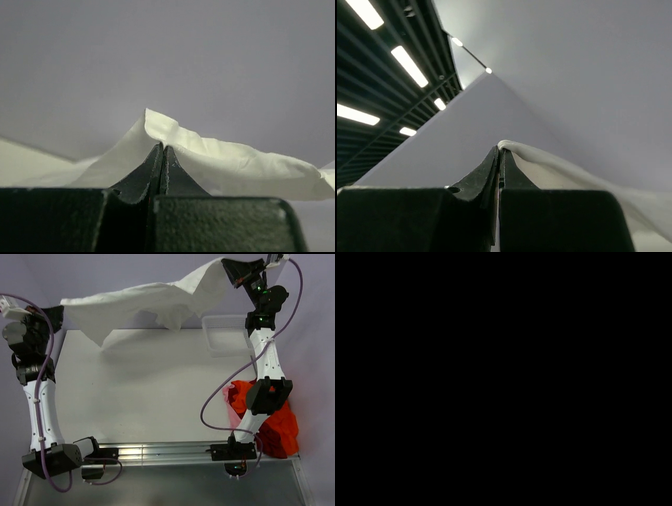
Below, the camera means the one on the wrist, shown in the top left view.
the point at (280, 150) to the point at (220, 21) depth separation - 32.5 cm
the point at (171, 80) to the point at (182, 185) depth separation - 45.2 cm
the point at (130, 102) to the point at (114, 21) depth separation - 13.3 cm
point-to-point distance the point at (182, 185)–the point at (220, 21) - 44.8 cm
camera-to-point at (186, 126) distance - 64.4 cm
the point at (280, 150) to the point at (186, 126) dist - 37.0 cm
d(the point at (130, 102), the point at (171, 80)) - 11.4 cm
